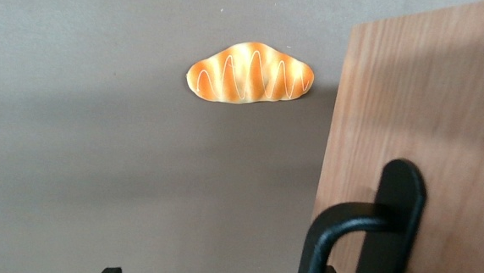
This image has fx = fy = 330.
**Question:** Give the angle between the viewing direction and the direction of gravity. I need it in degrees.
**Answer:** 14°.

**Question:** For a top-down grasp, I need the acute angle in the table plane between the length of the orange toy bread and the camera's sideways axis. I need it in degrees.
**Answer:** 0°.

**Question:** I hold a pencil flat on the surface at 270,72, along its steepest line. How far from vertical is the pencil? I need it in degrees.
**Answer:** 78°.

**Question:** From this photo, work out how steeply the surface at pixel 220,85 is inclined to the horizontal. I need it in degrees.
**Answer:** 13°.

